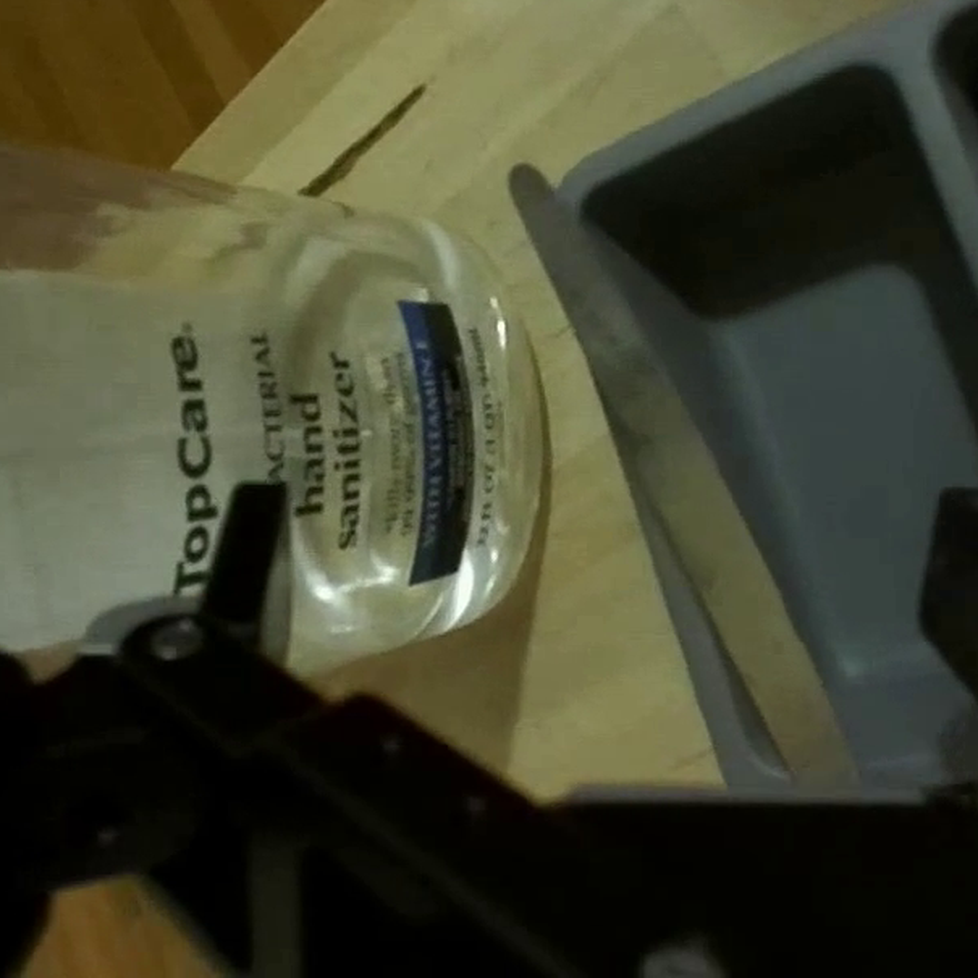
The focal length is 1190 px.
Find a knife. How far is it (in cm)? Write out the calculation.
Location: (661, 446)
Opposite edges: (644, 497), (714, 460)
Size in pixels = sqrt((714 - 644)^2 + (497 - 460)^2) = 79 px
True size: about 1.4 cm
Depth = focal length * true size / size in pixels = 1190 * 1.4 / 79 = 21.1 cm
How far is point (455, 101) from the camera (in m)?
0.29
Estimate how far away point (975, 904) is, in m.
0.09
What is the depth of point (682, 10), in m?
0.26
